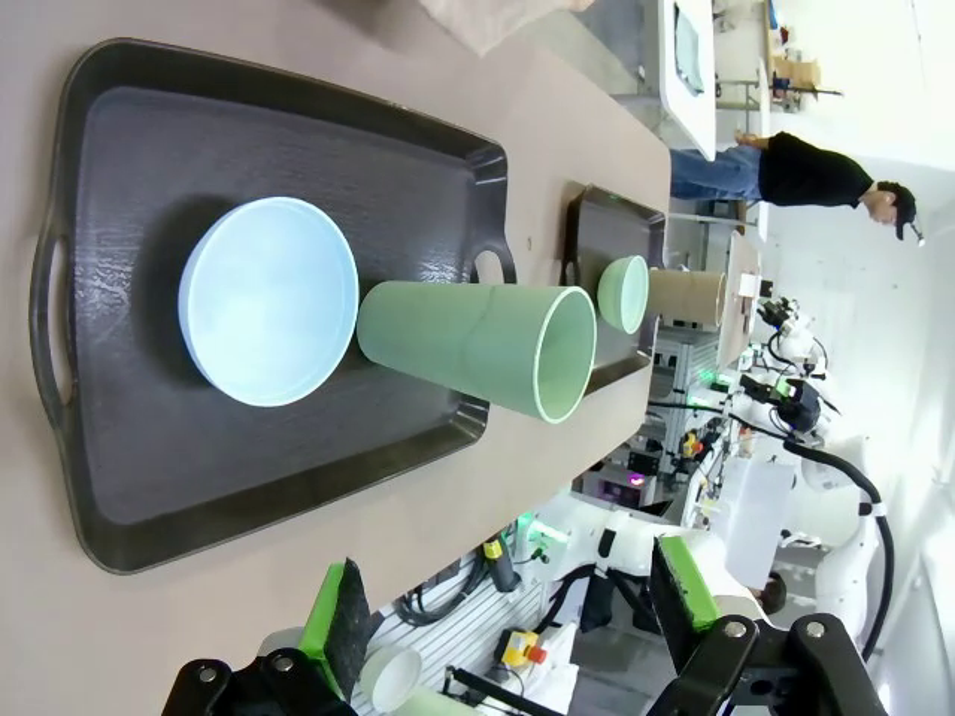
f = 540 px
| the light green cup near (478, 346) actual length | 177mm |
| width across the light green cup near (478, 346) | 75mm |
| estimated 3D distance, the pale blue bowl near (269, 319) to the light green cup near (478, 346) | 129mm |
